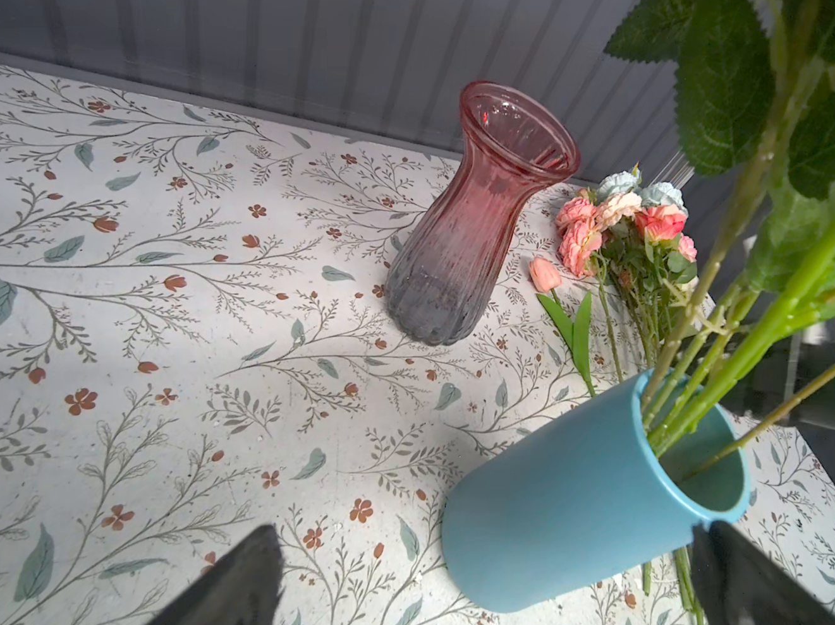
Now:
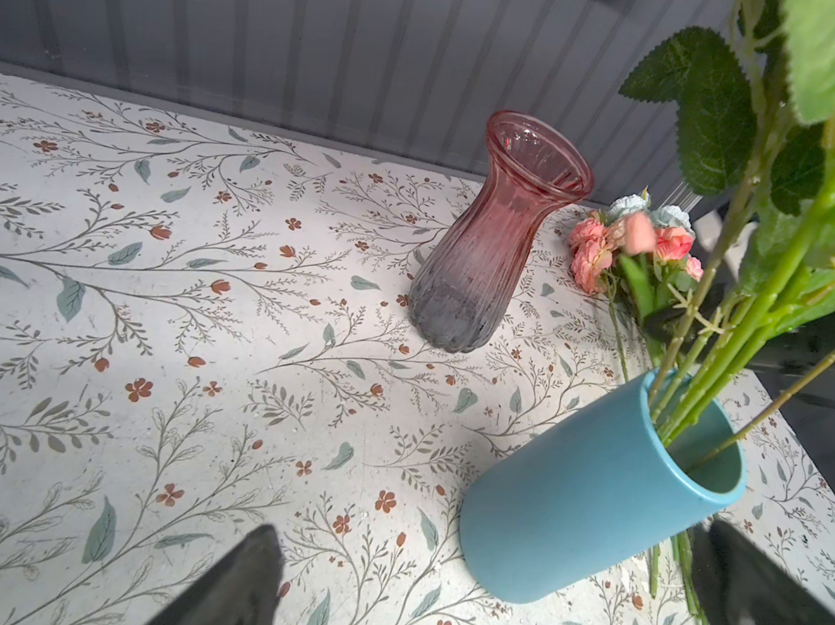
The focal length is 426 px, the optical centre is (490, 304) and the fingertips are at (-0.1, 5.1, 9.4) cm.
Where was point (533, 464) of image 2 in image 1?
[519, 468]
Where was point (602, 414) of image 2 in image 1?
[590, 417]
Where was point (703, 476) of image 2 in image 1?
[700, 488]
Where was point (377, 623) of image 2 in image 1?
out of view
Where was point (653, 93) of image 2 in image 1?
[646, 51]
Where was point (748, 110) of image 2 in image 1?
[764, 68]
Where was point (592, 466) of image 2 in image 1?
[579, 477]
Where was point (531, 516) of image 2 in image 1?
[516, 527]
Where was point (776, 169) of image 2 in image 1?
[795, 142]
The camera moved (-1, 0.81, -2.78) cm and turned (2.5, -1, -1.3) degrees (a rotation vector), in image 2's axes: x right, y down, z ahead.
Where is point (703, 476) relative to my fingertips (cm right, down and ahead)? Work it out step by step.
In image 1: (700, 488)
Lens distortion: small
Corrected for the turn = (700, 488) rotated by (-2.5, 1, 1.3) degrees = (709, 517)
Parallax in y = 517 - 476 = 41 px
Pixels from centre = 517 - 304 = 213 px
Depth = (focal length * move down - pixels from centre * move ahead) / parallax = (426 * 0.81 - 213 * (-2.78)) / 41 = (345.06 - (-592.14)) / 41 = 937.2 / 41 = 22.9 cm
Right of the camera: about 11.4 cm
Down from the camera: about 8.7 cm
From the fingertips = (right, down, depth) - fingertips = (11.4, 8.7, 22.9) - (-0.1, 5.1, 9.4) = (11.5, 3.6, 13.5) cm
Between the fingers? no
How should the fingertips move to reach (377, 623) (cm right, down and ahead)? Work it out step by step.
In image 1: out of view, so can't triangulate
Estimated depth: about 29.4 cm
Right of the camera: about -7.8 cm
Down from the camera: about 20.6 cm
From the fingertips = (right, down, depth) - fingertips = (-7.8, 20.6, 29.4) - (-0.1, 5.1, 9.4) = (-7.7, 15.5, 20.0) cm
Between the fingers? no
